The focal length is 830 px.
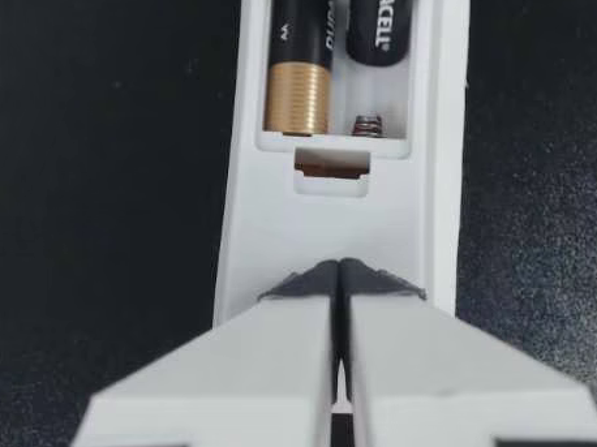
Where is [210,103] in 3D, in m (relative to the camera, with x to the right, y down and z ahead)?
(-0.021, -0.029, 0.204)

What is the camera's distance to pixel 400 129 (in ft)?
0.620

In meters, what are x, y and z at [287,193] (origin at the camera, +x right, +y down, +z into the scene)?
(-0.002, -0.006, 0.178)

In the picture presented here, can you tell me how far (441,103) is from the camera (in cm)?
19.5

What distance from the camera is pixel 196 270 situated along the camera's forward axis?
0.200 meters

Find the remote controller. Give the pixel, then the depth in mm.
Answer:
(338,213), 176 mm

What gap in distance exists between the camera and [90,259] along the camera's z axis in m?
0.202

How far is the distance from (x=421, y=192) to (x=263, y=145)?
3.6cm

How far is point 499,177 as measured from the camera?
200 mm

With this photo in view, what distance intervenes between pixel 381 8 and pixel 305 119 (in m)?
0.029

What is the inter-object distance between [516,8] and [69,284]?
12.8cm

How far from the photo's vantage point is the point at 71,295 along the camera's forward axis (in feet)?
0.660

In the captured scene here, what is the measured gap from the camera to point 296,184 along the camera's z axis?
0.180 meters

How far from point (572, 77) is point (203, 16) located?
9.2 centimetres

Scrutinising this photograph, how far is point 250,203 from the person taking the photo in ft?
0.582
